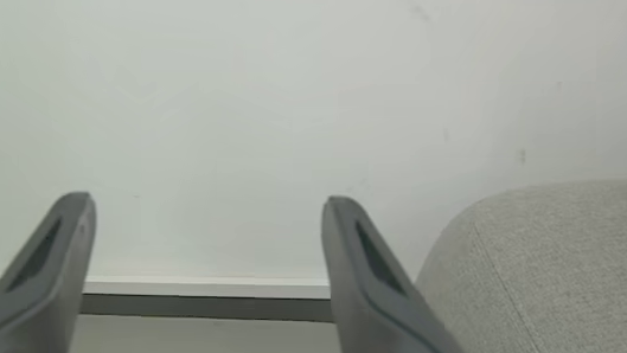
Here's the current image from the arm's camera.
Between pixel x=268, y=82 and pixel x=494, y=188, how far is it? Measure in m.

0.308m

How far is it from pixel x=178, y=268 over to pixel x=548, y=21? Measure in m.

0.551m

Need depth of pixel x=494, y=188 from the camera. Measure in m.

0.757m

